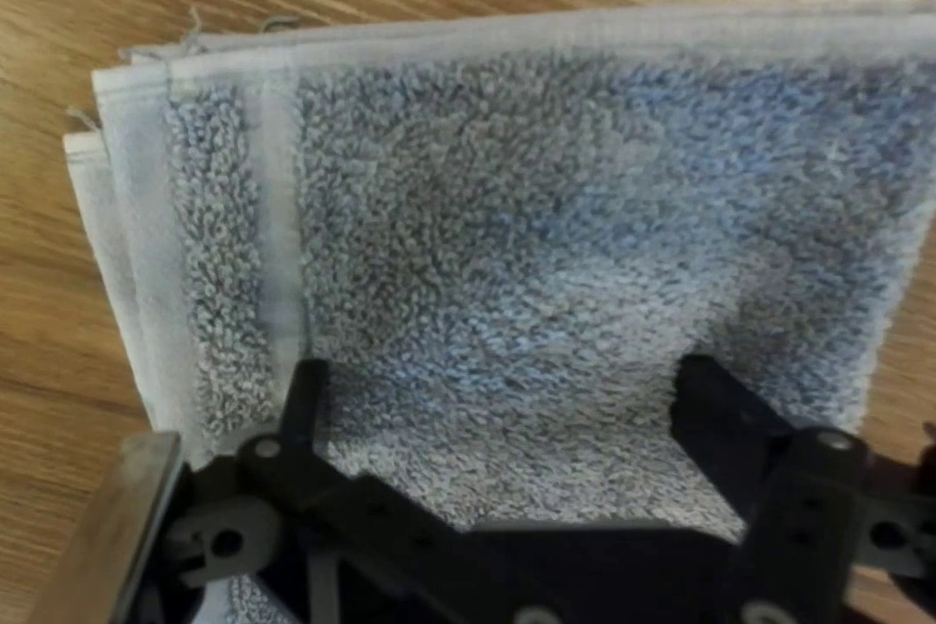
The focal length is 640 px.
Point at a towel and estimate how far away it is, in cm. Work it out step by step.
Pixel: (492, 209)
Endpoints: (133, 282), (910, 269)
Size in pixels = sqrt((910 - 133)**2 + (282 - 269)**2) = 777 px
Physical size ~ 18.4 cm
Depth = focal length * physical size / size in pixels = 640 * 18.4 / 777 = 15.2 cm
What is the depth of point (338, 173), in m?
0.144
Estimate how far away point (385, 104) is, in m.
0.139
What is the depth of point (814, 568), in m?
0.078
